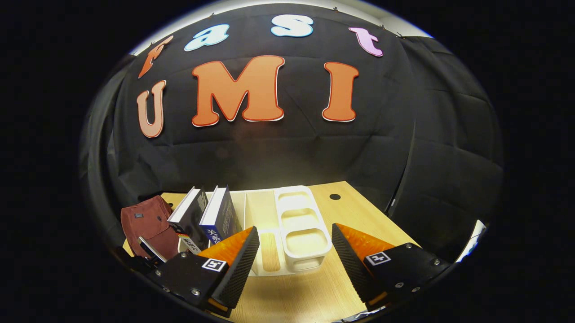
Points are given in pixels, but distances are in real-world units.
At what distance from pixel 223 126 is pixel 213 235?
1.428 feet

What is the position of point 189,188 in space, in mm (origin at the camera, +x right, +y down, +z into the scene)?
(-533, 144, 634)

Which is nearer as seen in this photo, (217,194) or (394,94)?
(217,194)

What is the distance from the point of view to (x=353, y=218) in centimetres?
49.2

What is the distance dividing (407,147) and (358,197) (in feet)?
1.56

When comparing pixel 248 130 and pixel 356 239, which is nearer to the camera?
pixel 356 239

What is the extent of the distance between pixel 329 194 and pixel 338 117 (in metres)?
0.40

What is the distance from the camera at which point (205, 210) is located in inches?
9.43

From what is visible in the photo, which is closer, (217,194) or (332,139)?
(217,194)

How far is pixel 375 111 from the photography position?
53.0cm

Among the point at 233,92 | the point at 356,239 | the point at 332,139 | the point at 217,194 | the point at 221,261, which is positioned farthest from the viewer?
the point at 332,139

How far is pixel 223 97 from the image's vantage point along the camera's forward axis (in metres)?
0.43

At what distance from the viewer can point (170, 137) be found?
473 millimetres

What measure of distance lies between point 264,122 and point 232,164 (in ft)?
0.82

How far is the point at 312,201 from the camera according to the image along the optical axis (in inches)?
13.90

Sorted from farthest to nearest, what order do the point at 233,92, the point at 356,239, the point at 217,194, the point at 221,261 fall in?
the point at 233,92
the point at 217,194
the point at 356,239
the point at 221,261

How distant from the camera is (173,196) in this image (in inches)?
24.16

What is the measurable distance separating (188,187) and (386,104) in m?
1.11

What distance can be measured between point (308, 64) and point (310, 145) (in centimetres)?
37.8

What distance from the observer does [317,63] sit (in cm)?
40.0

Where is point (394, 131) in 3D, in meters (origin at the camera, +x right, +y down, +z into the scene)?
(0.559, -0.200, 0.588)

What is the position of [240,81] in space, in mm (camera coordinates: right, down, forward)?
(-169, -335, 406)

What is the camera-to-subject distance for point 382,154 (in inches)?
25.25
